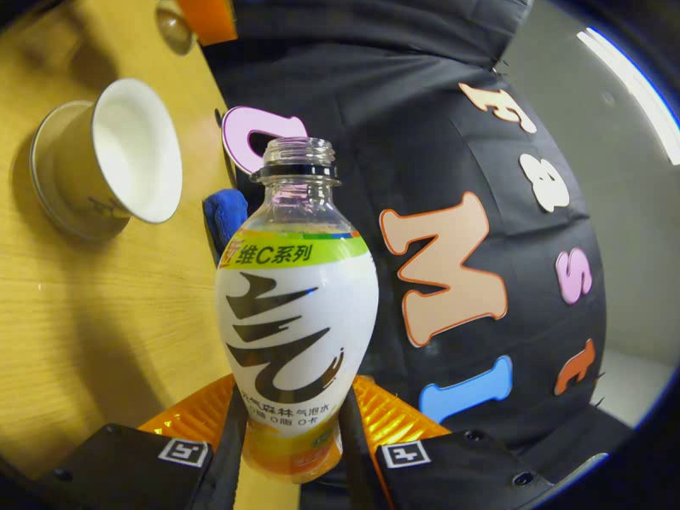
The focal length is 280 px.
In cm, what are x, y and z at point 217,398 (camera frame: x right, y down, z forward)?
(-5.3, 7.5, 9.9)

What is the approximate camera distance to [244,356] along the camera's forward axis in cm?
8.2

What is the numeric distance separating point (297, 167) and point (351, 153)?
770 mm

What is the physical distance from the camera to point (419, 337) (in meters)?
0.659

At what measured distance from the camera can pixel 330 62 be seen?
0.827m

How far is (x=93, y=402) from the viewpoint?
0.307 ft

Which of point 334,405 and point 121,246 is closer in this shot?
point 334,405

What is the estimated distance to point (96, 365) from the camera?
0.374 feet

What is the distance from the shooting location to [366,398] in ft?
0.358

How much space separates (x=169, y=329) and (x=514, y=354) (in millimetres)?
838

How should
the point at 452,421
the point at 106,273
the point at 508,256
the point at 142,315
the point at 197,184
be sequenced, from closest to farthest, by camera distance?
the point at 106,273, the point at 142,315, the point at 197,184, the point at 452,421, the point at 508,256

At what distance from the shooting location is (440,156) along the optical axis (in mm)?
792

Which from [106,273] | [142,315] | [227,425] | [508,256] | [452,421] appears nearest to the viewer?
[227,425]

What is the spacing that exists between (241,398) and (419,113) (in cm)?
106.8

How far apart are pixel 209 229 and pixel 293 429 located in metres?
0.431

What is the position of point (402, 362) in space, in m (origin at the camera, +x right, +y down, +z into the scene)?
(0.167, 0.307, 0.637)

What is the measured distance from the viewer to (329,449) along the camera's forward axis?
109 mm

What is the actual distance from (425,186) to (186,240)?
0.654 m

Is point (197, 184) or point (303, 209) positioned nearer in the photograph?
point (303, 209)

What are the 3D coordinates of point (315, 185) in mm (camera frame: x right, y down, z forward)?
(-8, -28, 95)

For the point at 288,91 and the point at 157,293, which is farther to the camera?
the point at 288,91

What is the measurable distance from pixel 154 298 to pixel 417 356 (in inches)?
24.49

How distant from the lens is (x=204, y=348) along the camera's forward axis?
1.016 feet
